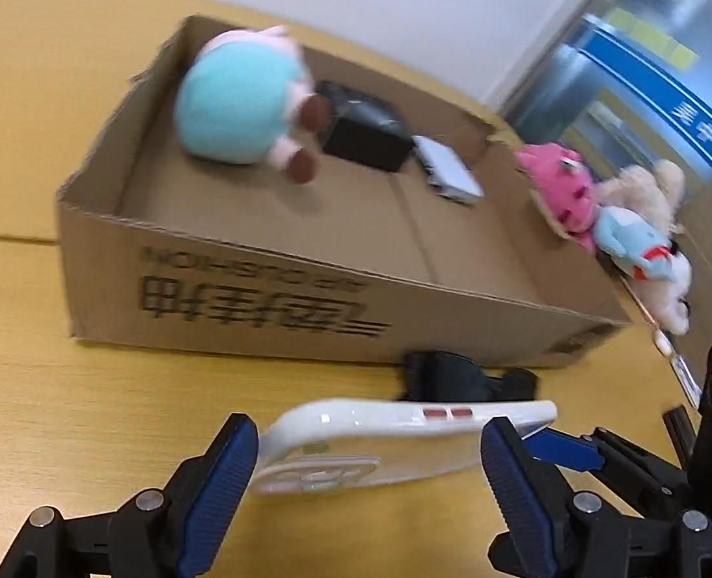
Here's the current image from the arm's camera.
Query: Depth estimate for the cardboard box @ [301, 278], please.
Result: Somewhere near 0.157 m.
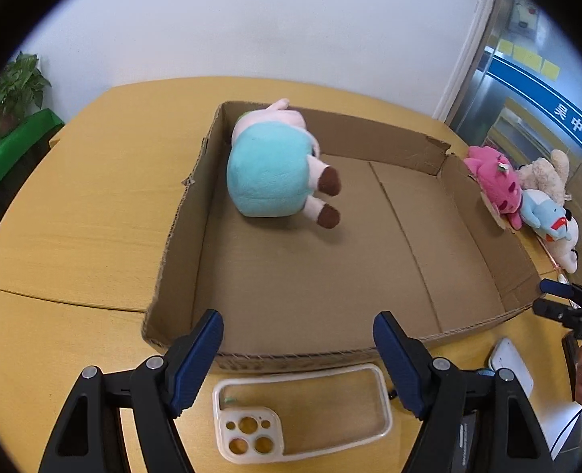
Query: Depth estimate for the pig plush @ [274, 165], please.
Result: Somewhere near 0.222 m.
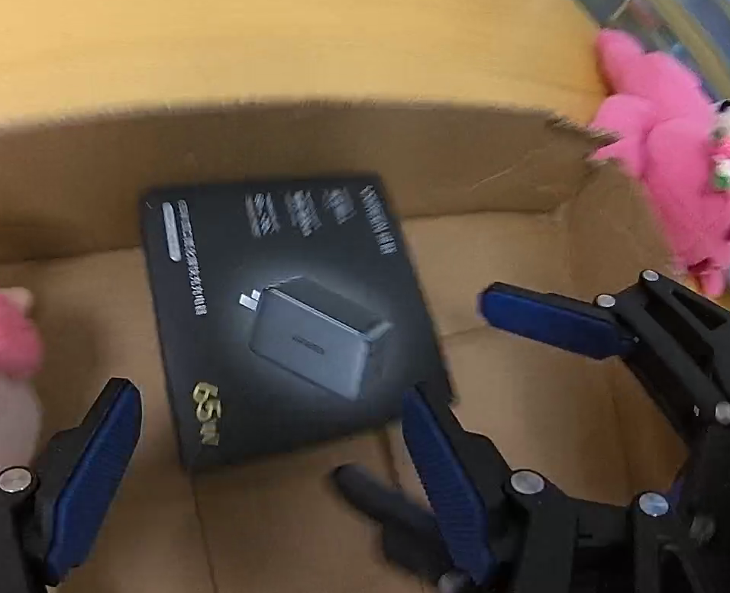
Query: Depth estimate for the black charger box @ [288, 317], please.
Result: Somewhere near 0.157 m.
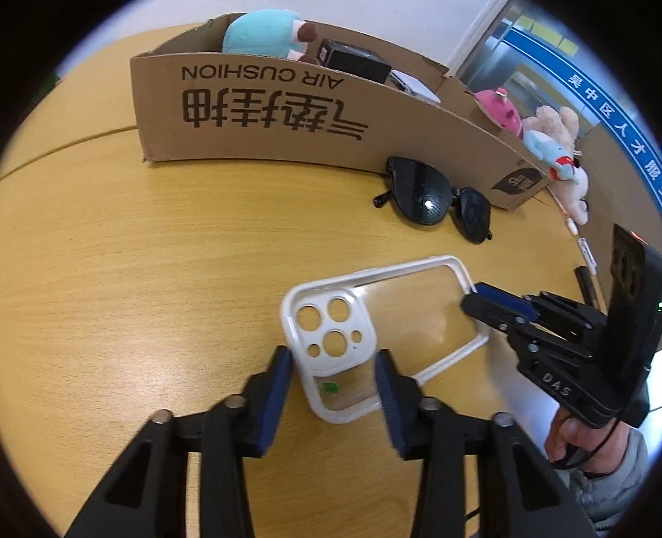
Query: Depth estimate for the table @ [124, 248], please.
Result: Somewhere near 0.115 m.
